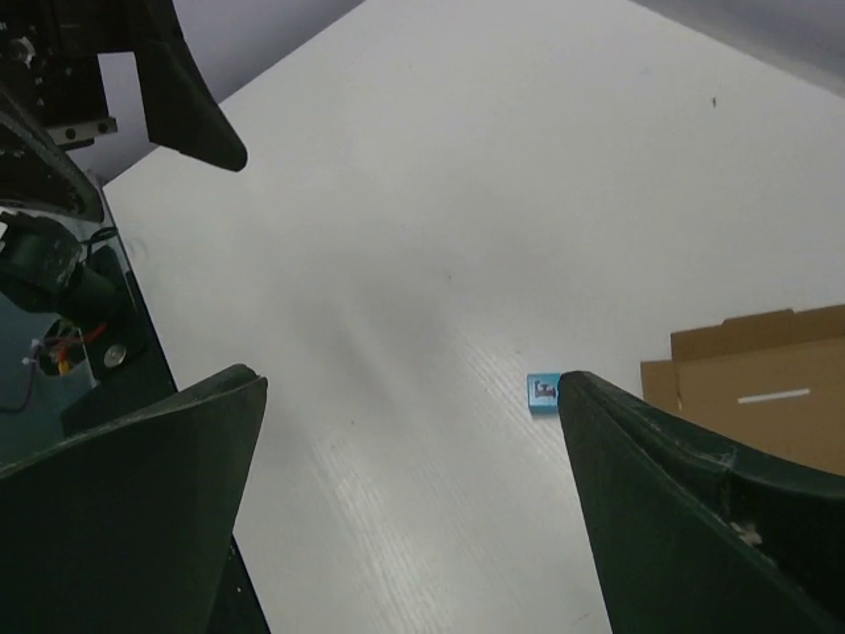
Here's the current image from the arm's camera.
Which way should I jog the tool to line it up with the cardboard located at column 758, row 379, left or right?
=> Right.
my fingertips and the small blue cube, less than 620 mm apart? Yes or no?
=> Yes.
